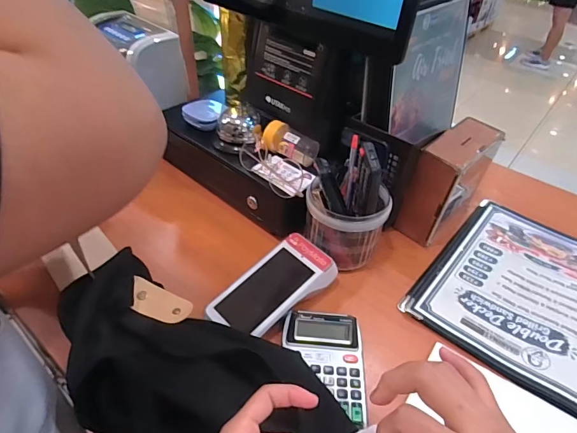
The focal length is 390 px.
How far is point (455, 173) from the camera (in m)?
0.59
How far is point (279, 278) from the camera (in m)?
0.48
